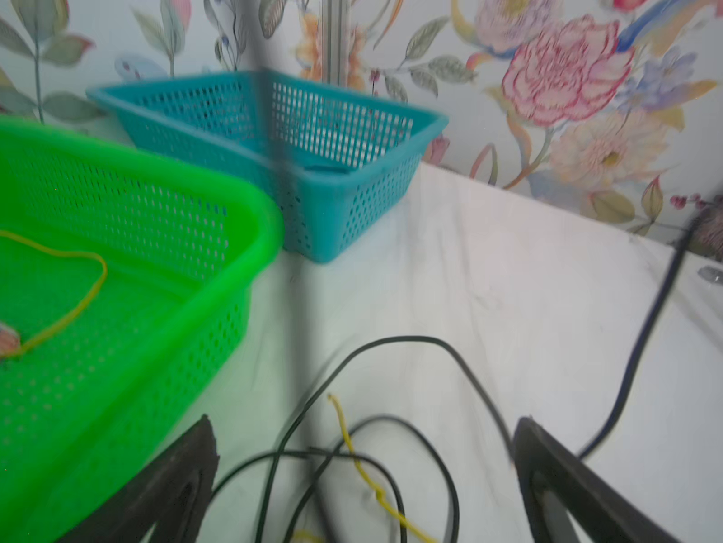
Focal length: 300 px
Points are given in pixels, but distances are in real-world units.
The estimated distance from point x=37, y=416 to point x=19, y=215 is 22.6 cm.
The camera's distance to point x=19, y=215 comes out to 29.8 cm.
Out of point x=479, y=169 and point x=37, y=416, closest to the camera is point x=37, y=416.
